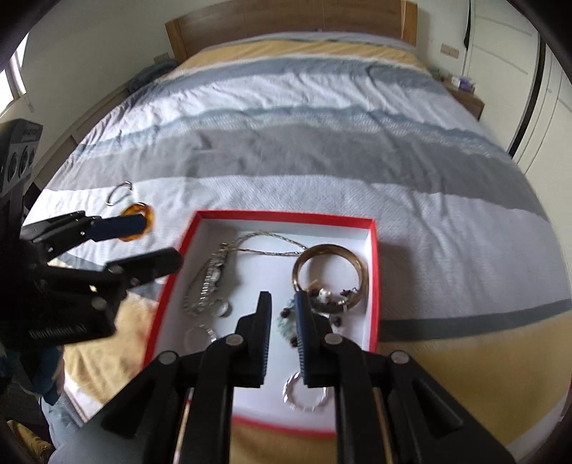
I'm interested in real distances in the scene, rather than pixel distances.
(1) What is the direct line distance between the spot at pixel (267, 112) and the spot at pixel (448, 185)? No need to be exact.
Solution: I'd say 40 cm.
(2) Checking: how far is the spot at pixel (448, 185) from my camera right now? No need to be exact.
Solution: The depth is 27 cm.
(3) If you stretched a string from the spot at pixel (107, 191) straight to the spot at pixel (145, 82), how long would it be? No need to be exact.
Solution: Roughly 156 cm.
(4) Between the spot at pixel (145, 82) and the spot at pixel (267, 112), what's closest to the camera?
Solution: The spot at pixel (267, 112) is closer to the camera.
(5) Distance of the spot at pixel (395, 130) relative to the spot at pixel (309, 313)? No need to be exact.
Solution: Roughly 42 cm in a straight line.
(6) What depth would a depth sensor at the camera report for the spot at pixel (107, 191)? No need to be exact.
Solution: I'd estimate 37 cm.
(7) Where along the depth axis is the spot at pixel (250, 321), counting from the camera? No need to be exact.
Solution: 10 cm.
